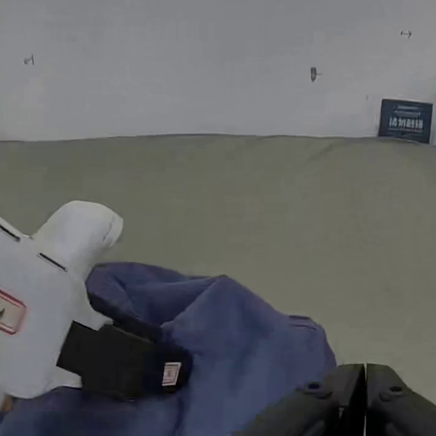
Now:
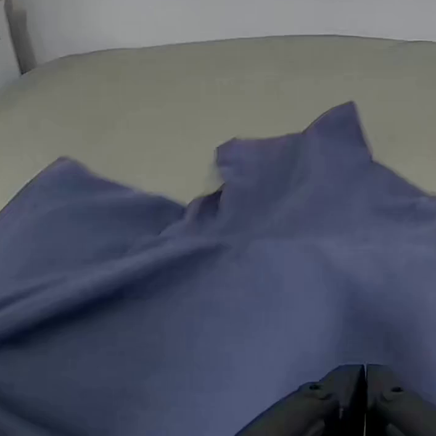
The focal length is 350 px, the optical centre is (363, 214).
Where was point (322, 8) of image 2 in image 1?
[187, 107]
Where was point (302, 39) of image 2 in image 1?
[166, 139]
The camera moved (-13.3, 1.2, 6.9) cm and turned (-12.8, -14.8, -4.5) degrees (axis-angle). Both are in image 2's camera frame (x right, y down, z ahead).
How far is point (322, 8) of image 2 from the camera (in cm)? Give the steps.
Match in image 1: (187, 107)
Lens distortion: too large to triangulate
Depth by eye ~ 86.9 cm
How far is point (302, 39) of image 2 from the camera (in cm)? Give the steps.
Match in image 1: (166, 139)
Lens distortion: too large to triangulate
Depth by eye ~ 82.0 cm
